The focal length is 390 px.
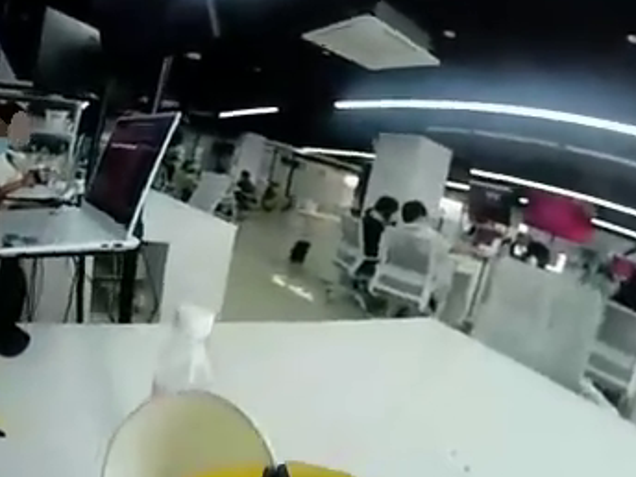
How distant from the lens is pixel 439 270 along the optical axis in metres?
3.210

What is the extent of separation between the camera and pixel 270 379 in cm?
57.5

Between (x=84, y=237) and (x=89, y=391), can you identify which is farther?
(x=84, y=237)

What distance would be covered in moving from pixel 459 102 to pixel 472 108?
0.536 feet

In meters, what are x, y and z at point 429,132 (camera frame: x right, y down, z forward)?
(1.674, -1.598, 5.545)

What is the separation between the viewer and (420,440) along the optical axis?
1.608 feet

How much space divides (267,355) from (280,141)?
5191 mm

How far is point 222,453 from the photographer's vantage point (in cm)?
11.9

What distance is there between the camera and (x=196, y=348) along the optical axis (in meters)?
0.300

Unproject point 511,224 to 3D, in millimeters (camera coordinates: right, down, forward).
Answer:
(1876, -180, 3489)

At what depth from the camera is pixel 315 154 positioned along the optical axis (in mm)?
5677

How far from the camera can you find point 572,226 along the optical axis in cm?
281.6

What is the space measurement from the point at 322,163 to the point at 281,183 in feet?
2.140

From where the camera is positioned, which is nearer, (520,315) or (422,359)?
(422,359)

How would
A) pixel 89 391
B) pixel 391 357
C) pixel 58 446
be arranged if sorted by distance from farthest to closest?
pixel 391 357 → pixel 89 391 → pixel 58 446

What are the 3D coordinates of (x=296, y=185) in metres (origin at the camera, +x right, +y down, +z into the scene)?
(-0.290, -0.753, 5.565)

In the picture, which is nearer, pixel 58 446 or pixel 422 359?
pixel 58 446

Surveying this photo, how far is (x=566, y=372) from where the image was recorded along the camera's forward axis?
3.894 feet

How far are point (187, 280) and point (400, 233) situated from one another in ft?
5.858

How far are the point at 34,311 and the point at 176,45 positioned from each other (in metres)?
1.458

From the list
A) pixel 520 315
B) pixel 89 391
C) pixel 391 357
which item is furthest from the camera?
pixel 520 315

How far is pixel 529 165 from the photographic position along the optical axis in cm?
497.3

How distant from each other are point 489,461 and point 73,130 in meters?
5.008
